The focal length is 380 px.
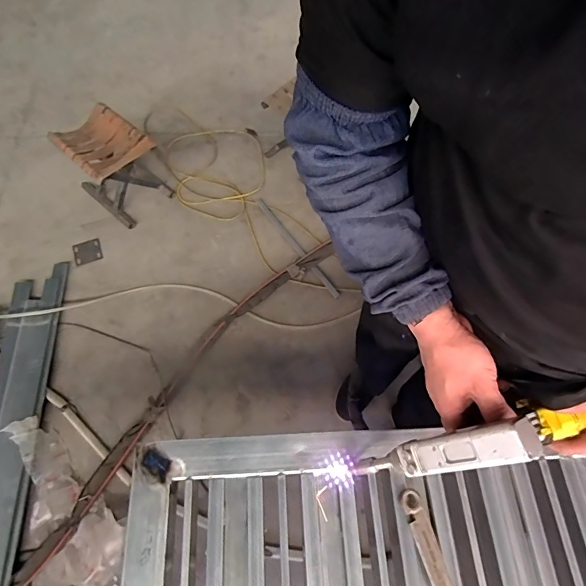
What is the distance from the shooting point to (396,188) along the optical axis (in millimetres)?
377

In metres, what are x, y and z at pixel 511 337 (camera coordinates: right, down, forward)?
(0.192, 0.039, 0.338)

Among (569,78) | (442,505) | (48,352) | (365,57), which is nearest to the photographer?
(569,78)

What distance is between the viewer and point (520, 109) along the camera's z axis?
0.186 metres

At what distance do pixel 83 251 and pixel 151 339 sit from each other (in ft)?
1.613

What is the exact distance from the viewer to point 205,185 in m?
1.696

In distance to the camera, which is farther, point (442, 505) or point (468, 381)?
point (442, 505)

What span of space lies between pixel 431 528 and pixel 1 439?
1283 mm

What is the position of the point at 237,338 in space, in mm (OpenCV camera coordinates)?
(-198, 162, 1360)

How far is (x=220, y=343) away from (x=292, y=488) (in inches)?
34.33

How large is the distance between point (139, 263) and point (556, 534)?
1.437m

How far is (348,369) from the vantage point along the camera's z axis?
136.1 cm

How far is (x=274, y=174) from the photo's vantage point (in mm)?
1729

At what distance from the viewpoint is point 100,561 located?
3.450 ft

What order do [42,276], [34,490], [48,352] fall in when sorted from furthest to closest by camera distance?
[42,276]
[48,352]
[34,490]

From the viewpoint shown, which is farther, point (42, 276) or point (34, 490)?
point (42, 276)

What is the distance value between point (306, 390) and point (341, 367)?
0.151 meters

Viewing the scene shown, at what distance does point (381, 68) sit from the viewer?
26.4cm

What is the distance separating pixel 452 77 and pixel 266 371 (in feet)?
3.916

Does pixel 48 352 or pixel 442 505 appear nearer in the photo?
pixel 442 505

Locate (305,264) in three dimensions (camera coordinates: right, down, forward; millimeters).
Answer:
(47, -111, 1489)

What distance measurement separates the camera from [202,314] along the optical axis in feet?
4.660

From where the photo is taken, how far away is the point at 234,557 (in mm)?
481
